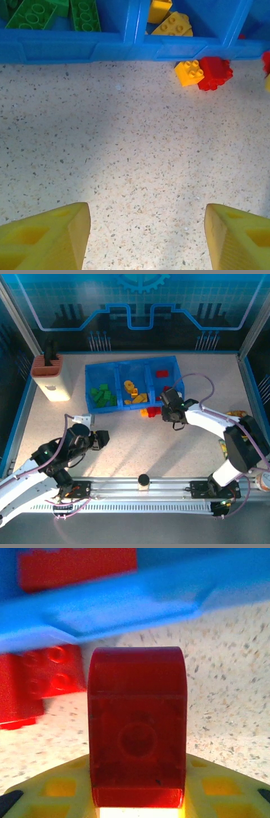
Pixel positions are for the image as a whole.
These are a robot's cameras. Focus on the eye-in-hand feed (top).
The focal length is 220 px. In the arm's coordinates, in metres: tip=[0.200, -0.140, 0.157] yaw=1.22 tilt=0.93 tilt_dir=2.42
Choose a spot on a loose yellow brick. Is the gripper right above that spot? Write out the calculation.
Loose yellow brick: at (190, 72)
Going straight down, the gripper lands at: (84, 217)
Error right in the picture ≈ 0.125 m
Error up in the picture ≈ 0.194 m
Picture right, in the arm's axes = (cos(yaw), sin(yaw)) = (cos(1.22), sin(1.22)) = (0.344, 0.939)
Picture up, in the arm's axes = (-sin(yaw), cos(yaw)) = (-0.939, 0.344)
Move = error right × picture right + error up × picture up = 0.125 × (0.344, 0.939) + 0.194 × (-0.939, 0.344) = (-0.139, 0.184) m
New position = tip + move = (0.200, -0.140) + (-0.139, 0.184) = (0.061, 0.044) m
Distance to move = √((-0.139)² + 0.184²) = 0.231 m
Lined up (within 0.02 m)? 0.231 ≥ 0.02, so no
